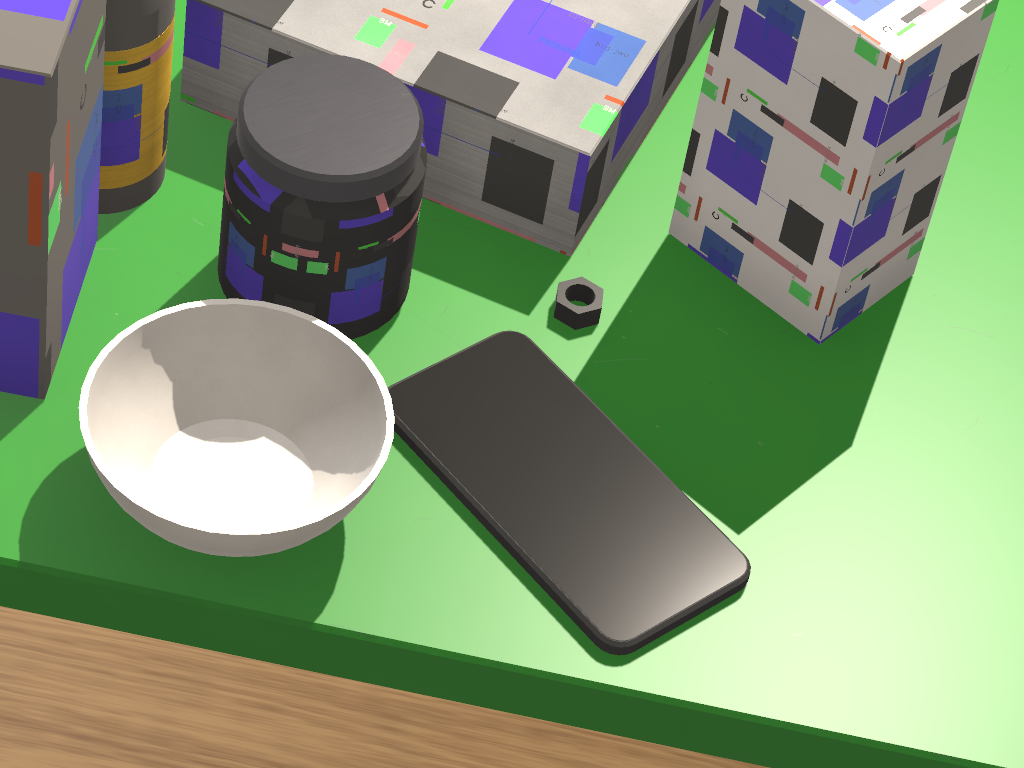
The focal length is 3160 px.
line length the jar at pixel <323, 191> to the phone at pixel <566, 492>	0.5 ft
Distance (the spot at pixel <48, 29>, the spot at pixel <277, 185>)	0.4 ft
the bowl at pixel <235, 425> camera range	4.1 ft
